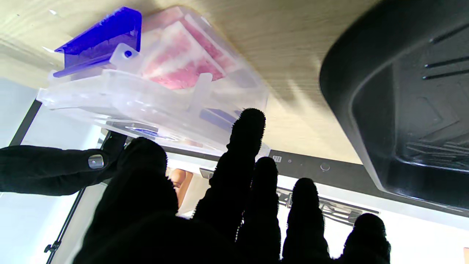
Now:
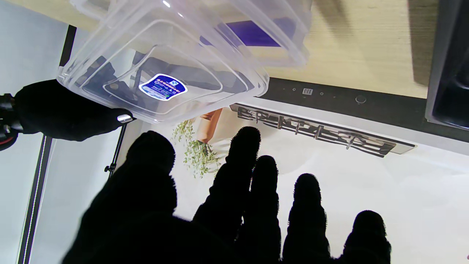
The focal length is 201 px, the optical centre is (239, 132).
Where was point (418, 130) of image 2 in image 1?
[379, 196]
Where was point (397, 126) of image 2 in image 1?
[360, 193]
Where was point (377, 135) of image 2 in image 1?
[344, 203]
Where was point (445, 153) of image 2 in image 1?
[407, 219]
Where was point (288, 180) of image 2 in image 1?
hidden
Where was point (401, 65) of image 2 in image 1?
[350, 144]
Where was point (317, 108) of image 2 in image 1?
[287, 175]
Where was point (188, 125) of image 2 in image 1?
hidden
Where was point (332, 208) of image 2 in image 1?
out of view
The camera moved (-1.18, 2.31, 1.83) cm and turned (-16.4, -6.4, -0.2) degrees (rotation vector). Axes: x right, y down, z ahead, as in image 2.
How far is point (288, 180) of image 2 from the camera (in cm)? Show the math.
Same point in image 1: hidden, so can't triangulate
Depth by eye ≈ 53.5 cm
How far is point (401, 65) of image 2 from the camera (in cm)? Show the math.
Same point in image 1: (350, 144)
Lens distortion: small
Corrected for the turn = (350, 144) rotated by (16.4, 6.4, 0.2) degrees = (385, 85)
Shift in y = 85 - 65 = 20 px
Pixels from centre = 85 - 132 = -47 px
Depth = (focal length × move down - pixels from centre × move ahead) / shift = (201 × 2.31 - (-47) × 1.83) / 20 = (464.31 - (-86.01)) / 20 = 550.32 / 20 = 27.5 cm
